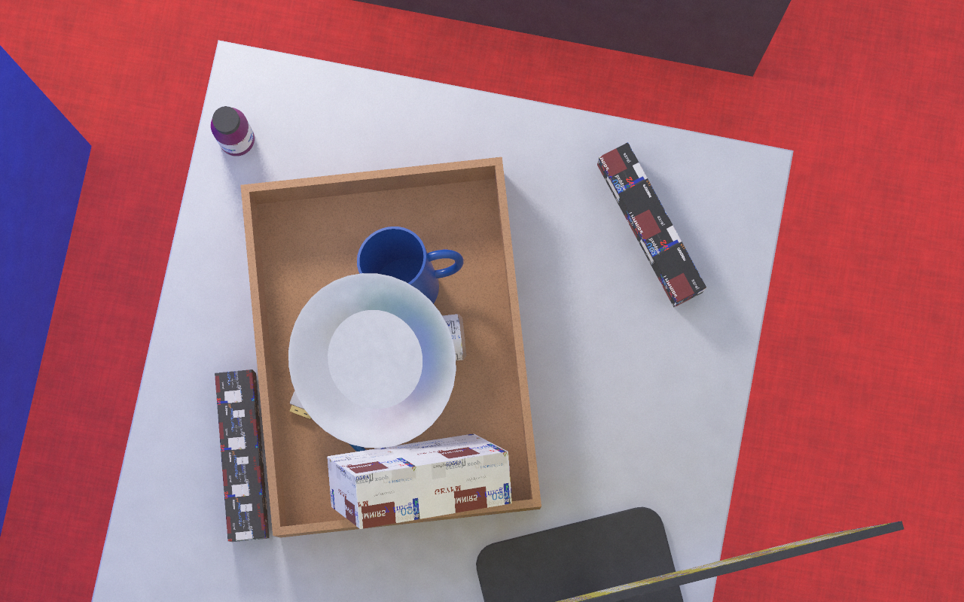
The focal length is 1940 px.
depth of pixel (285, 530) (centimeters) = 216
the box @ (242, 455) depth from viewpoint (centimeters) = 221
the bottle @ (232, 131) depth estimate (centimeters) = 221
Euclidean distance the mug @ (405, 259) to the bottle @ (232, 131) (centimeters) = 25
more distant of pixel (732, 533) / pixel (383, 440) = pixel (732, 533)
